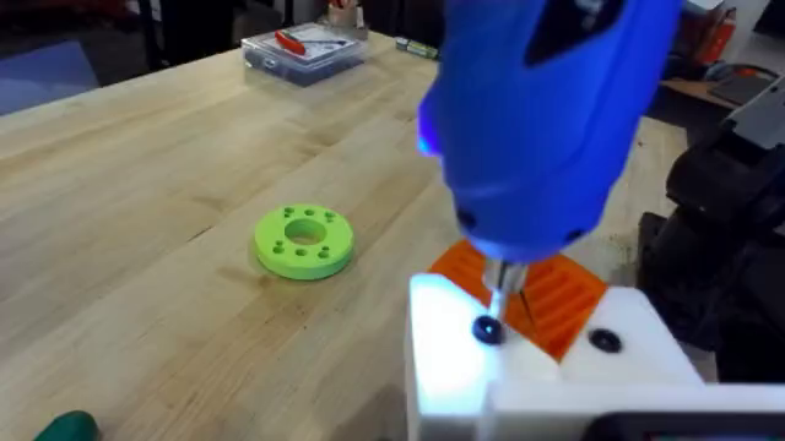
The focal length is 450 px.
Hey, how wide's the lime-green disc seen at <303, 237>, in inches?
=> About 3.3 in, judging by the image.
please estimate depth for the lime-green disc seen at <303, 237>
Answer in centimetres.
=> Looks like 41.6 cm.
